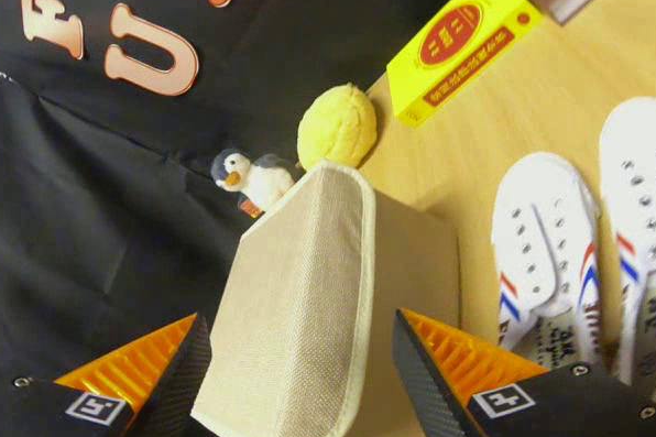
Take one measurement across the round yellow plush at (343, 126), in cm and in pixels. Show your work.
Real size ≈ 11.4 cm
Edges: (298, 129), (376, 124)
Apparent size = √((376 − 298)² + (129 − 124)²) = 78 px
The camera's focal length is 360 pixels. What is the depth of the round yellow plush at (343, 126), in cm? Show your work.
Depth = focal length × real size ÷ apparent size = 360 × 11.4 ÷ 78 = 52.6 cm
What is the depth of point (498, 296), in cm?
21.5
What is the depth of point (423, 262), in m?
0.227
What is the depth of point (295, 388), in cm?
14.7
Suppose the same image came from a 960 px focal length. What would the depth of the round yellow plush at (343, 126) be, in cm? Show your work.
Depth = focal length × real size ÷ apparent size = 960 × 11.4 ÷ 78 = 140.3 cm
